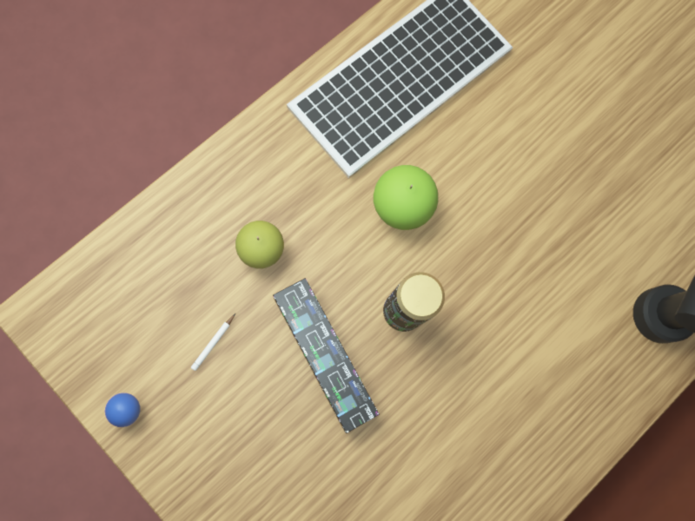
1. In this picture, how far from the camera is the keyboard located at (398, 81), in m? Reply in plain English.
About 0.882 m from the camera.
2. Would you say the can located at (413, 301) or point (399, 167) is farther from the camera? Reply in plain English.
Point (399, 167), it's more distant.
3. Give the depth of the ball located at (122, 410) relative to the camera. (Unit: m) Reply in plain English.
The depth is 0.750 m.
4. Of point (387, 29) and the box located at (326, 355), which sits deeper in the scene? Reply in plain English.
point (387, 29)
